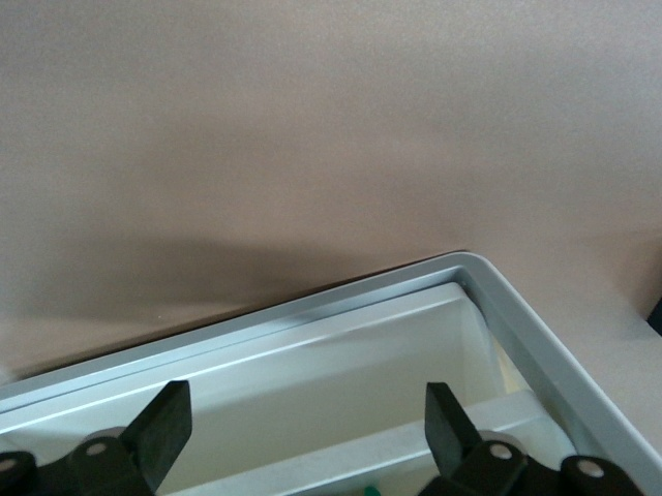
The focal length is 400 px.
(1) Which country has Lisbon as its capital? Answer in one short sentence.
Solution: Lisbon is the capital of Portugal.
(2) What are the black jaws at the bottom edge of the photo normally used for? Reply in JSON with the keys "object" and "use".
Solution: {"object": "black gripper jaws", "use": "grasping and holding objects"}
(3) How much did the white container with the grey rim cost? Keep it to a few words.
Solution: Can't tell from the photo.
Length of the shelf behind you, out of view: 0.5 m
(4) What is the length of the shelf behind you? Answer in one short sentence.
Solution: The shelf behind me is 0.5 m long.
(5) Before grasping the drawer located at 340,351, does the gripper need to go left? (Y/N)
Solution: N
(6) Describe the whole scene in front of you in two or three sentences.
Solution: A white, drawer-like container with a grey rim and a divider inside sits in the lower part of the view, against a plain beige-brown surface. Your two black gripper jaws reach in from the bottom edge, and a soft shadow falls on the surface beyond the rim.
